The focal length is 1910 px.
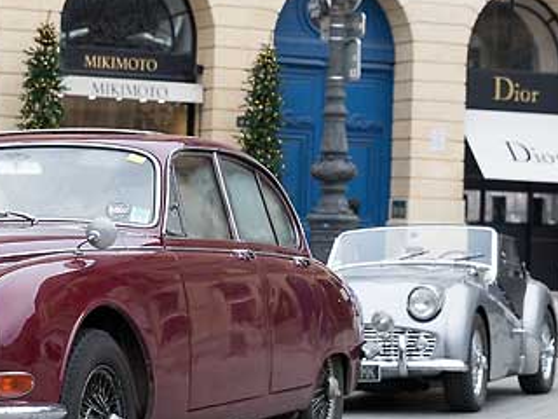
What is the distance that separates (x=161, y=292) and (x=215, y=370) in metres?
0.70

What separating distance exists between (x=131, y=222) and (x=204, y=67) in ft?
81.1

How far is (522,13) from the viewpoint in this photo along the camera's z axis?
3787 centimetres

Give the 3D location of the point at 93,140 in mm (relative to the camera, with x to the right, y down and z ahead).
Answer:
(-950, -352, 9760)

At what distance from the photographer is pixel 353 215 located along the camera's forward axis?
19872 millimetres

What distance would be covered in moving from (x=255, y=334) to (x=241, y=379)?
30 centimetres

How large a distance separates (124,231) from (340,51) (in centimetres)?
1152

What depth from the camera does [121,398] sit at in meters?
8.52

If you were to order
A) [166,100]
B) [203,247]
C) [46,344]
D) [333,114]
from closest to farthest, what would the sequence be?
[46,344] < [203,247] < [333,114] < [166,100]

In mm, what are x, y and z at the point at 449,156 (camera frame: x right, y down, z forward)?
(3166, -993, 35713)

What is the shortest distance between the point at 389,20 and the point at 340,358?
25009mm

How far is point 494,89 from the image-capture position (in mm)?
37036

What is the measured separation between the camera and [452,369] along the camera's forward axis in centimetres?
1445

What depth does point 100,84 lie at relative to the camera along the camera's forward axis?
108ft

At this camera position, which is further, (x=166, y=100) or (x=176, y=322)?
(x=166, y=100)

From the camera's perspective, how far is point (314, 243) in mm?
19058

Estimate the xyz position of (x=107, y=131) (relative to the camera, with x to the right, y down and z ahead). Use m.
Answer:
(-0.90, -0.41, 10.01)

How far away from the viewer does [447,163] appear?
35654 mm

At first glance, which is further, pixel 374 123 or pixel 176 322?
pixel 374 123

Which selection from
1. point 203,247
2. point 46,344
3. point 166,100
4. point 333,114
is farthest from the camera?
point 166,100

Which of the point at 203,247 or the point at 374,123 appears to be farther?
the point at 374,123

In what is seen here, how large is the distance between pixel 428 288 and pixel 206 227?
16.5 feet

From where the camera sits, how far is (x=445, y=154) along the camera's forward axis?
35678mm
